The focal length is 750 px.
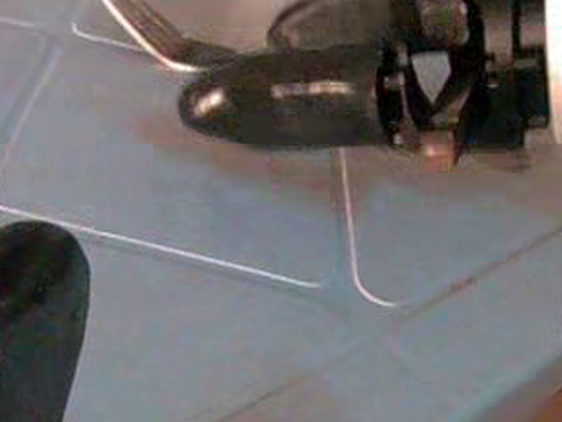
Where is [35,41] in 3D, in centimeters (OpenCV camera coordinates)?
(-9.0, -6.2, 27.5)

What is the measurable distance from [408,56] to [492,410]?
0.096 m

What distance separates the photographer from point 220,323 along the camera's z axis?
0.590ft

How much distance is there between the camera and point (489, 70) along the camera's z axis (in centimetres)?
20.2

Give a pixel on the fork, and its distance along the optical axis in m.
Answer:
(150, 28), 0.293 m

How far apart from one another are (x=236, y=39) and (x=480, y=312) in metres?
0.156

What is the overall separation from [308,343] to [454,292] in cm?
4.7

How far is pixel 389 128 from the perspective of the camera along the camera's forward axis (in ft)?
0.658

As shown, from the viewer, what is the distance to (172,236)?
201mm

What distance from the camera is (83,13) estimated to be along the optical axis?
298 millimetres

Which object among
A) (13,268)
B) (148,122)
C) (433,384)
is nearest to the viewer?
(13,268)

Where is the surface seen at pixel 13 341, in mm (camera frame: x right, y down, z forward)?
(-27, 13, 74)

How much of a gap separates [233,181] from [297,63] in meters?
0.041

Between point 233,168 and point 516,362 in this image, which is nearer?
point 516,362

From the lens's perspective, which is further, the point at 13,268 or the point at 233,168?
the point at 233,168

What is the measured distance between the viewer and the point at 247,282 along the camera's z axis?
192mm

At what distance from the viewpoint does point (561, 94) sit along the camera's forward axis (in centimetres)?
19.2

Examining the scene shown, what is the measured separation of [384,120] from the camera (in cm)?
19.8
